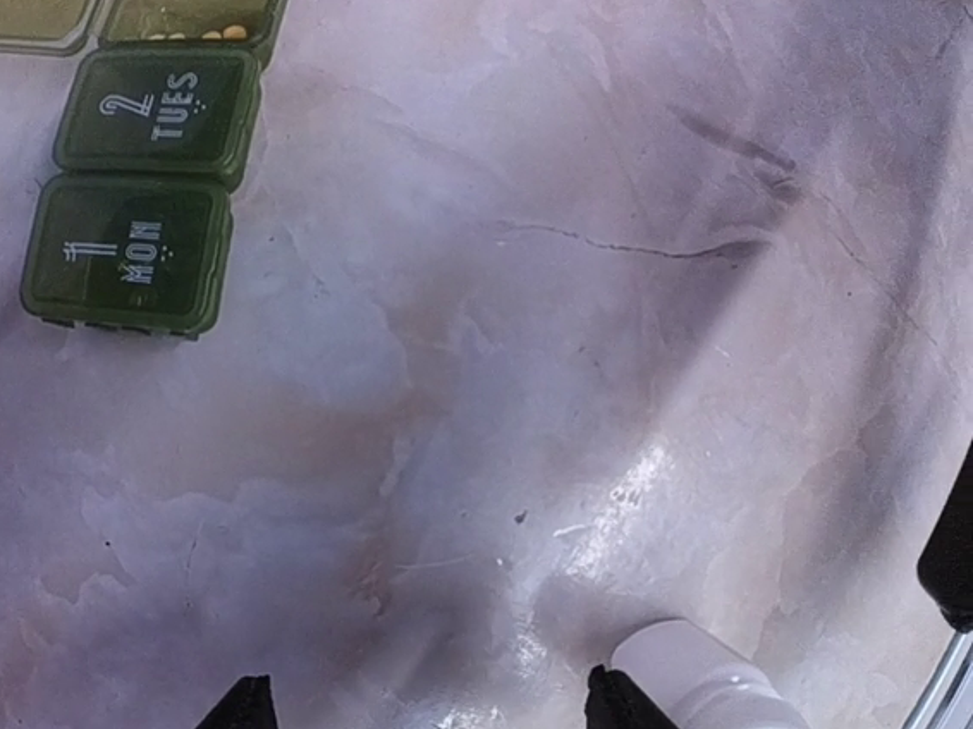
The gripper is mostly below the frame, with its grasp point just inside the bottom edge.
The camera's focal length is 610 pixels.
The tool-frame vertical offset from the gripper line to the pill box @ (x=126, y=248) comes out to 69 mm up.
Using the gripper's own axes, the move from the fingertips to the white bottle @ (x=715, y=695) is 51 mm right, 1 mm down and 3 mm back.
Relative to the gripper, the pill box @ (x=126, y=248) is on the left.
The along-axis distance from the fingertips to the pill box @ (x=126, y=248) works out to 39 mm.
